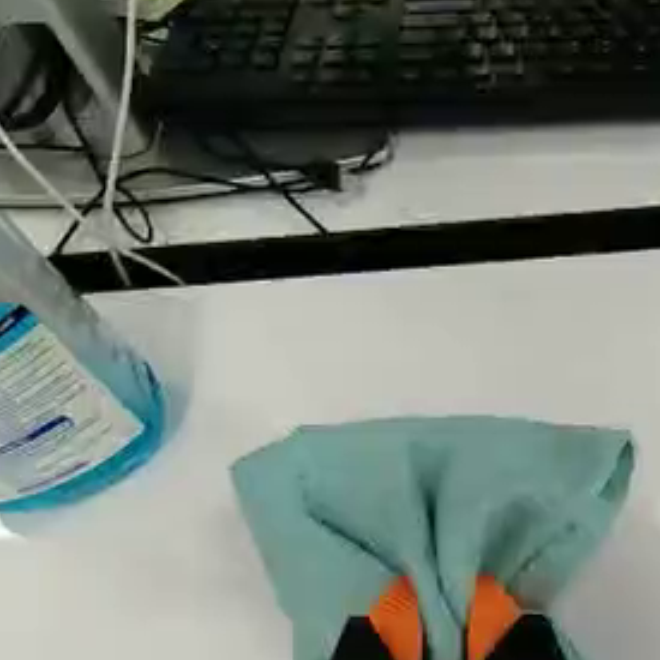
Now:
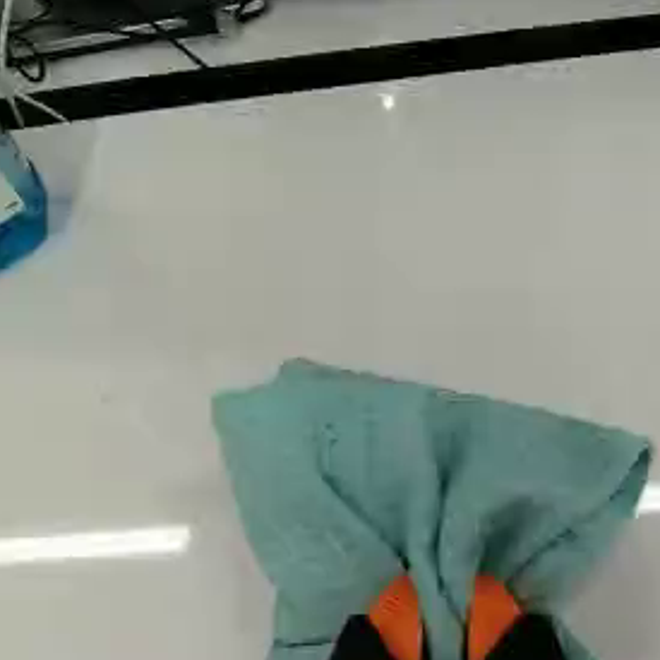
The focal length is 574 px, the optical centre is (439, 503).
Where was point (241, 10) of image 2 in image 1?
[364, 163]
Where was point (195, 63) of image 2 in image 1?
[313, 226]
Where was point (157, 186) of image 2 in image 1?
[277, 388]
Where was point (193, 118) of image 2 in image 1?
[312, 298]
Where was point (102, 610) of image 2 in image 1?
out of view
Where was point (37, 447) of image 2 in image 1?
out of view
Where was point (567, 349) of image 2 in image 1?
out of view
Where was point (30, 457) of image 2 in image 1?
out of view
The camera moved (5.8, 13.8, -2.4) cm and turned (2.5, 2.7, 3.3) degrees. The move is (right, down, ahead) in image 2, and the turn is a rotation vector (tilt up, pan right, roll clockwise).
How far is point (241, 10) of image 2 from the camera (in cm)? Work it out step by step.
Match in image 1: (364, 163)
Lens distortion: too large to triangulate
Depth by eye ≈ 36.8 cm
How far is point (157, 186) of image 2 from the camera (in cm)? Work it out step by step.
Match in image 1: (277, 388)
Lens distortion: small
With the camera's turn undone = (277, 388) rotated by (-2.5, -2.7, -3.3) degrees = (243, 423)
Shift in y = 423 - 186 = 237 px
Pixels from centre = 423 - 503 = -80 px
Depth = (focal length × move down - pixels from centre × move ahead) / shift = (574 × 13.8 - (-80) × (-2.4)) / 237 = (7921.2 - 192) / 237 = 7729.2 / 237 = 32.6 cm
